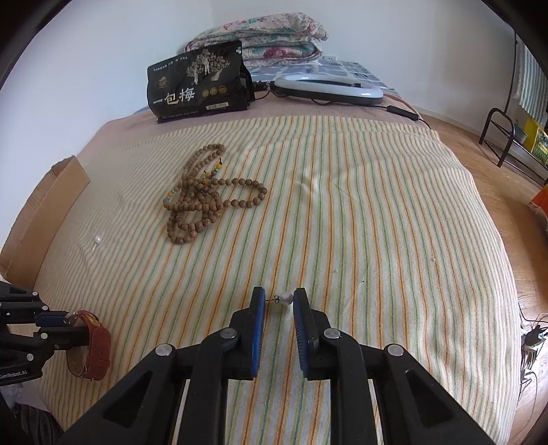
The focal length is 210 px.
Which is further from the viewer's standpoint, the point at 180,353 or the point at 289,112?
the point at 289,112

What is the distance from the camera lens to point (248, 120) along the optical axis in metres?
0.293

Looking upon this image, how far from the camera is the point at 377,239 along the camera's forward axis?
0.151 meters

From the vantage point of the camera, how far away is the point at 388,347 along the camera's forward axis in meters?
0.065

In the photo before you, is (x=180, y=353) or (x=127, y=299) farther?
(x=127, y=299)

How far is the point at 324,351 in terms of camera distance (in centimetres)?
7.2

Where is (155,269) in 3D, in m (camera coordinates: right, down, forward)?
(-0.099, 0.026, 0.154)

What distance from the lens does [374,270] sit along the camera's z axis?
0.136 m

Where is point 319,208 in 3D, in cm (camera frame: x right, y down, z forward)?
(3.7, -2.5, 17.4)

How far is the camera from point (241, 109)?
0.349m

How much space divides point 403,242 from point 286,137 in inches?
7.47

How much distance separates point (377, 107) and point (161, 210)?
423 mm

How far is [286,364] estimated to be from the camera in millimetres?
108

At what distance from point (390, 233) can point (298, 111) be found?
0.906 feet

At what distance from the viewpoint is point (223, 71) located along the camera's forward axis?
293 millimetres

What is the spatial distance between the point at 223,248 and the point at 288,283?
0.058 metres

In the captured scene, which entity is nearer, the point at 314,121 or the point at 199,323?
the point at 199,323

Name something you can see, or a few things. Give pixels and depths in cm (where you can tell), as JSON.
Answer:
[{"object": "black snack bag", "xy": [199, 84], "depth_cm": 31.5}, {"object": "wooden floor", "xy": [507, 192]}, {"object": "white ring light", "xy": [329, 87]}, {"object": "pearl earring", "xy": [286, 299], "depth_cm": 12.7}]
